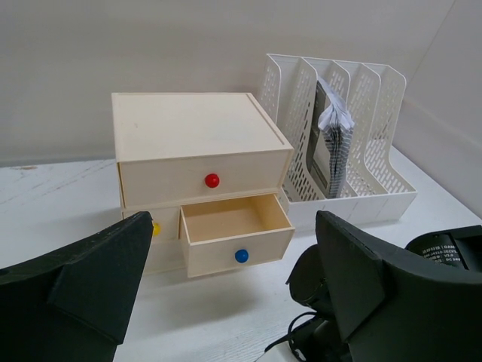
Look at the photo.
What direction should the gripper shift laterally to get farther from the notebook @ [331, 147]?
Answer: Left
With the notebook @ [331, 147] as reference, answer right or left: where is the cream drawer box @ [196, 143] in the image?
Answer: Left
Will moving the gripper forward by 30 centimetres overshoot the cream drawer box @ [196, 143] at the fingertips? Yes or no?
Answer: Yes
Does a forward move of 53 centimetres take the gripper's fingertips past the notebook @ [331, 147]? Yes or no?
Answer: Yes
